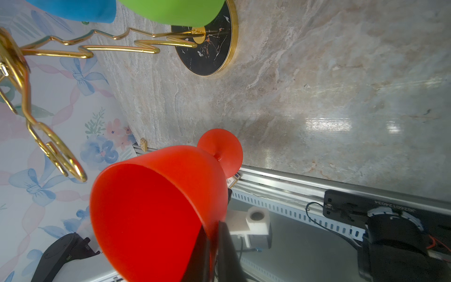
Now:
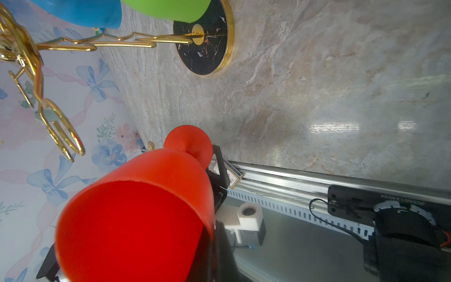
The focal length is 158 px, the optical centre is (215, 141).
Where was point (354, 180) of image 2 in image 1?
[350, 186]
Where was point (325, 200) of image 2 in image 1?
[321, 203]
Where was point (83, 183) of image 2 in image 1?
[72, 181]
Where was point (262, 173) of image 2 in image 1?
[260, 175]
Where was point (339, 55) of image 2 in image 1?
[346, 66]
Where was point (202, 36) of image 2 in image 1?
[203, 35]
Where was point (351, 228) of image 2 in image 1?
[343, 229]
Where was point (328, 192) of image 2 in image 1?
[324, 196]
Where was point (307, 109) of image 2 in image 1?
[309, 117]
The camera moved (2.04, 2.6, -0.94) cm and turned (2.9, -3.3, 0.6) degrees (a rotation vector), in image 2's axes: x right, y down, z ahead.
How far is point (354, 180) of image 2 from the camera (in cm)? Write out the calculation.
Same point in image 1: (350, 186)
Lens distortion: small
With the camera's turn undone = (350, 186) rotated by (-2.9, 3.3, -0.6) degrees = (370, 196)
Disparity in x = 370 - 354 = 16 px
Pixels from centre = 370 - 215 = 155 px
Depth = (focal length * move right - pixels from centre * move ahead) / disparity = (158 * 2.04 - 155 * (-0.94)) / 16 = (322.32 - (-145.7)) / 16 = 468.02 / 16 = 29.3 cm
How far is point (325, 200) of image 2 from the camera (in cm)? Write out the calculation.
Same point in image 1: (321, 203)
Lens distortion: small
With the camera's turn undone = (321, 203) rotated by (-2.9, 3.3, -0.6) degrees = (338, 214)
Disparity in y = 214 - 200 = 14 px
Pixels from centre = 214 - 141 = 73 px
Depth = (focal length * move down - pixels from centre * move ahead) / disparity = (158 * 2.6 - 73 * (-0.94)) / 14 = (410.8 - (-68.62)) / 14 = 479.42 / 14 = 34.2 cm
